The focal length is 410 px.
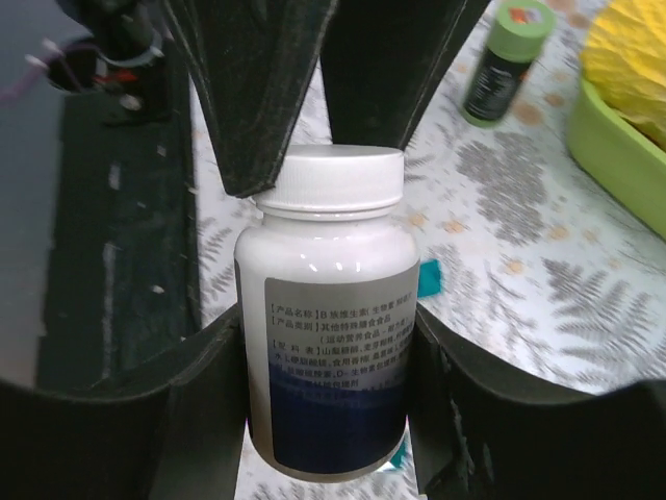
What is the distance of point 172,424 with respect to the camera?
67 millimetres

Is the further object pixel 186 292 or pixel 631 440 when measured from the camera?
pixel 186 292

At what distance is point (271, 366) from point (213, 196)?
309 millimetres

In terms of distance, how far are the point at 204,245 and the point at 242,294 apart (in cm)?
27.4

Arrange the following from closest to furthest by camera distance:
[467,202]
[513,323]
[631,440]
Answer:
[631,440], [513,323], [467,202]

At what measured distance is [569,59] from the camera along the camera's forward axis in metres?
0.46

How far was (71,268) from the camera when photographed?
354mm

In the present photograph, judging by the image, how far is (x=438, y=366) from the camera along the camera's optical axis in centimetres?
9.1

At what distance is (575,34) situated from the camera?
1.582ft

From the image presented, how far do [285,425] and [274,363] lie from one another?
0.73 inches

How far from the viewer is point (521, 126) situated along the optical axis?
16.62 inches

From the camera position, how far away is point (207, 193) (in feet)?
1.27

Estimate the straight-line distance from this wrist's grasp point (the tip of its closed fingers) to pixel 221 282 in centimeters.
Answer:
22.0

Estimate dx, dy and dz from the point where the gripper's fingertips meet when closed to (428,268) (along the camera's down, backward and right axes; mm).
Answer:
(-9, -157, 72)

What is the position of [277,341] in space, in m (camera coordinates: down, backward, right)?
(0.021, -0.099, -0.014)

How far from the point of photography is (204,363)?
3.43 inches

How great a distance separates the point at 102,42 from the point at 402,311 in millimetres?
464

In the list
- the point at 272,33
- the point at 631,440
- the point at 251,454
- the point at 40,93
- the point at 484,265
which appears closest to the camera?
the point at 631,440

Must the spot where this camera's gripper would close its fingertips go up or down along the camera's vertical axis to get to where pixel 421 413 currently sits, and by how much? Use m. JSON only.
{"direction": "down", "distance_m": 0.023}

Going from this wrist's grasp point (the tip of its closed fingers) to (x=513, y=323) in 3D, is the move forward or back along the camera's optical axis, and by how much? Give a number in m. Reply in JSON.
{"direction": "forward", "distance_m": 0.184}

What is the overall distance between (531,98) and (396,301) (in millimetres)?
432

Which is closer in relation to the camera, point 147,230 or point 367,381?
point 367,381

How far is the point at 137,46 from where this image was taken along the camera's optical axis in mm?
425

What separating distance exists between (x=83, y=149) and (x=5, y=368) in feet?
0.71

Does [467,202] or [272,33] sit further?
[467,202]

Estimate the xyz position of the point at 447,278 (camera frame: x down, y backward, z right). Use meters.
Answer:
(0.021, -0.350, 0.098)

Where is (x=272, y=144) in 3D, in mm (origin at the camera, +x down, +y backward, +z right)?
(-23, -86, -13)
